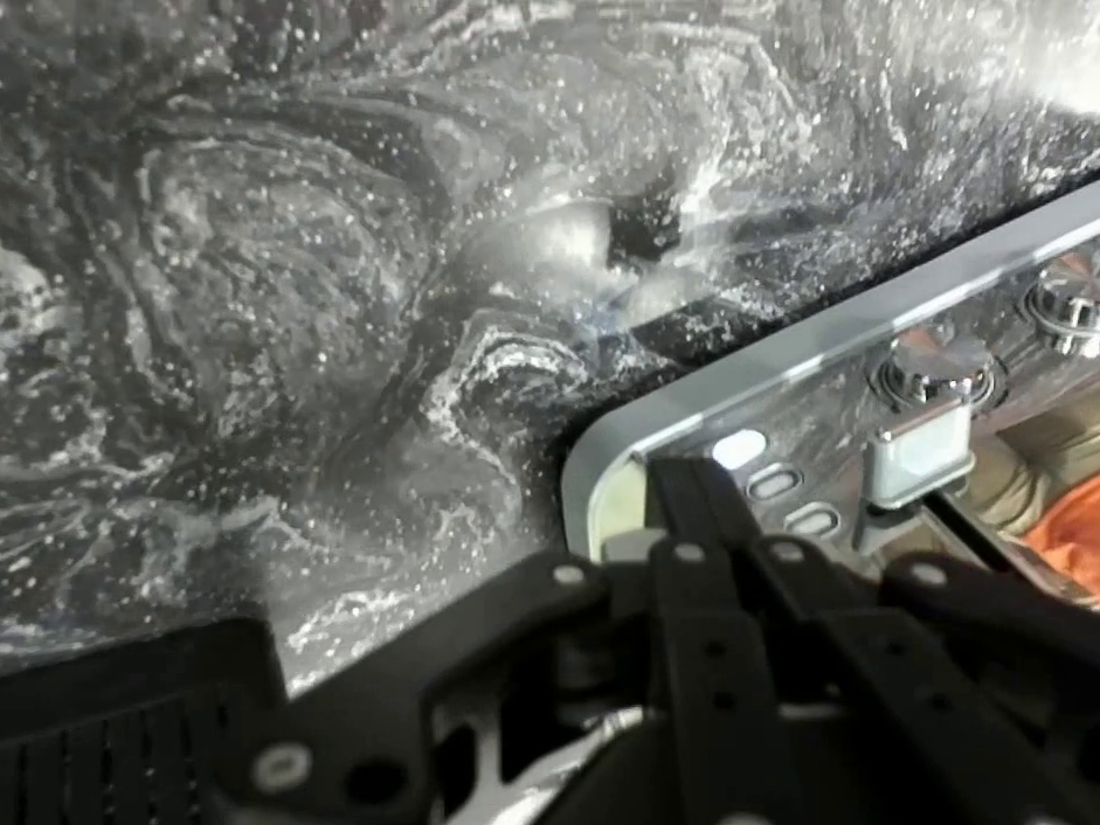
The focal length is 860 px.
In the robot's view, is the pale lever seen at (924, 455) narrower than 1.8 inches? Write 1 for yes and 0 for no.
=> 1
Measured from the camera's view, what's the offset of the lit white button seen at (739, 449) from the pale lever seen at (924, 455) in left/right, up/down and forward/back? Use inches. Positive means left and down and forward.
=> [+1.6, +0.0, +1.2]
